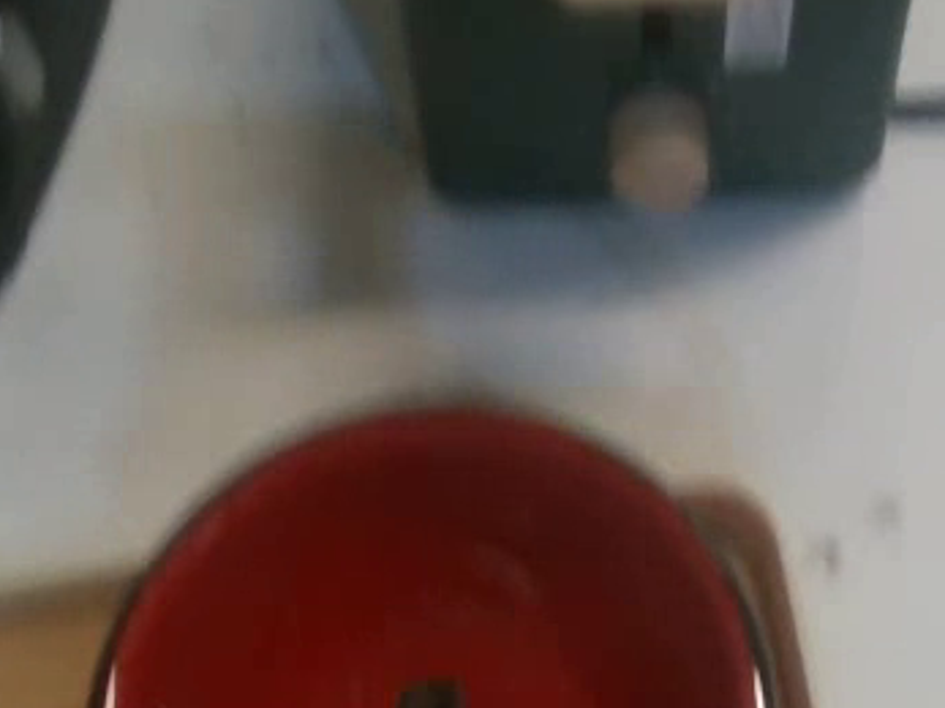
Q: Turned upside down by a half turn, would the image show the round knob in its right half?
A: no
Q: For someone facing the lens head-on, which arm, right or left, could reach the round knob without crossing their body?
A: left
